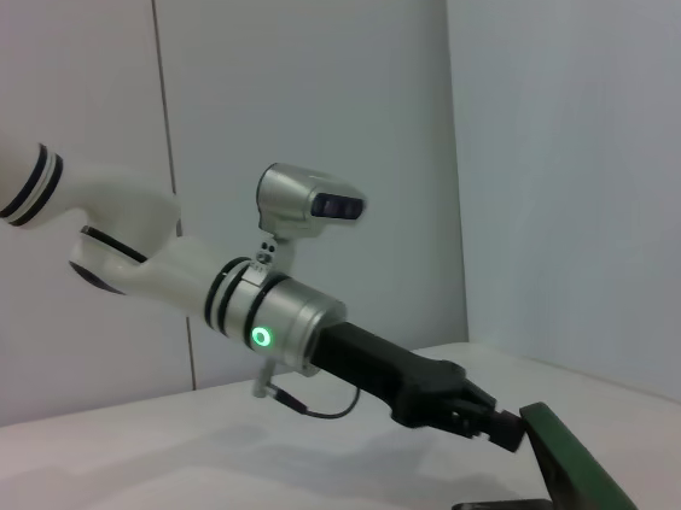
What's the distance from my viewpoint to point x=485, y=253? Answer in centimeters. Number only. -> 96.5
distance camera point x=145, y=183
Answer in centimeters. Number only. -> 53.5
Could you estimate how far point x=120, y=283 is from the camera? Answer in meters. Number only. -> 0.533
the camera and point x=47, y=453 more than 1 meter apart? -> no
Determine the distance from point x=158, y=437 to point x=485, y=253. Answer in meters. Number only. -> 0.481
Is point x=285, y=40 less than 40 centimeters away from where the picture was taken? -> no
